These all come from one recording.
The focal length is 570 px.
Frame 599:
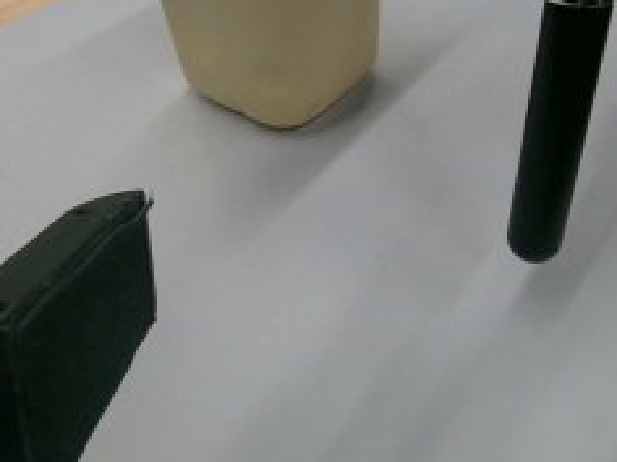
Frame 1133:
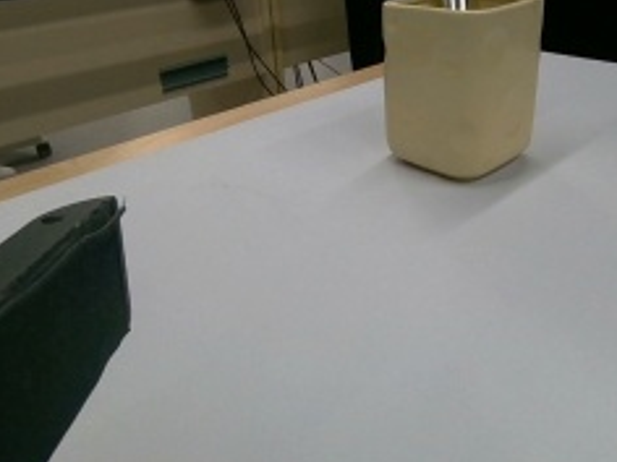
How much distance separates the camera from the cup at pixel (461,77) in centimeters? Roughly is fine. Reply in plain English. The cup at pixel (461,77) appears at a camera distance of 33cm.
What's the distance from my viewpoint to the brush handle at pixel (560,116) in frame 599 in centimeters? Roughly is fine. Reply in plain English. The distance from the camera to the brush handle at pixel (560,116) in frame 599 is 15cm.
